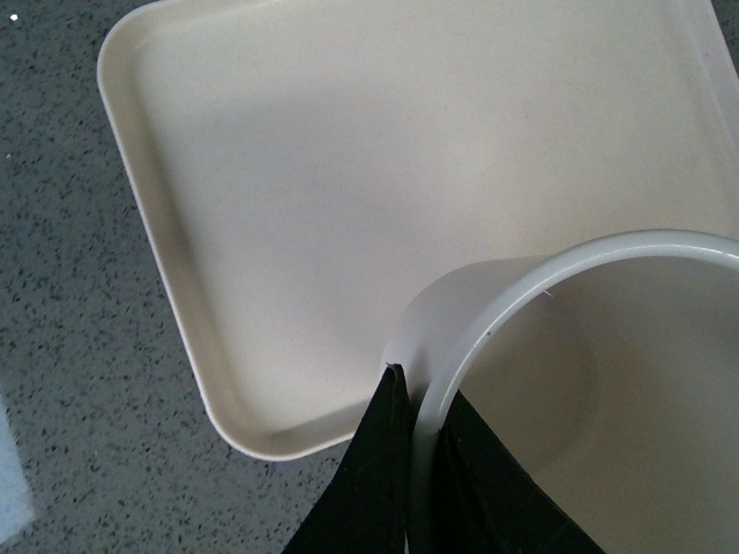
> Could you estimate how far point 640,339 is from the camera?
141 mm
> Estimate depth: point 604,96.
242 mm
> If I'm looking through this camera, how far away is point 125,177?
217 mm
